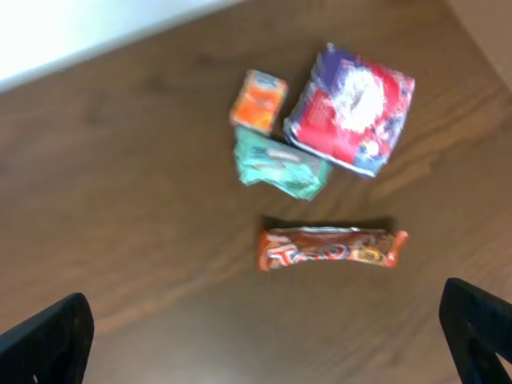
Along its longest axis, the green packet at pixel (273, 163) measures 0.115 meters.
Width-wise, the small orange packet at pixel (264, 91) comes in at 0.052 meters.
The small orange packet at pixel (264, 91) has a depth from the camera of 0.437 meters.
